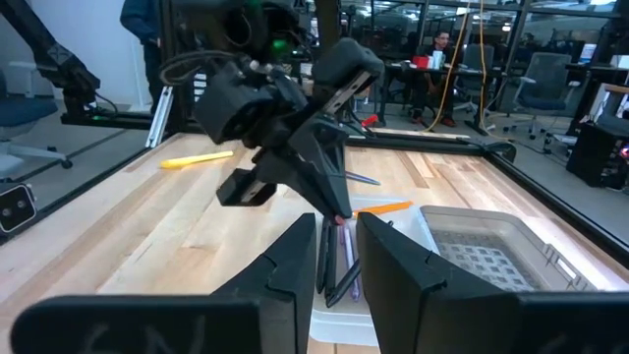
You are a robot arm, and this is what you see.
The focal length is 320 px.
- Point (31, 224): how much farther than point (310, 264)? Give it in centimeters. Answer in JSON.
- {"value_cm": 31.6}
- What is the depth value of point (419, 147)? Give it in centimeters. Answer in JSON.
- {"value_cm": 75.0}
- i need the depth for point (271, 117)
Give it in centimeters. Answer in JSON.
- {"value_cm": 27.2}
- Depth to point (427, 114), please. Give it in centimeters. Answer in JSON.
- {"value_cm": 357.6}
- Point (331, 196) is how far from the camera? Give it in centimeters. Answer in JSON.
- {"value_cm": 25.4}
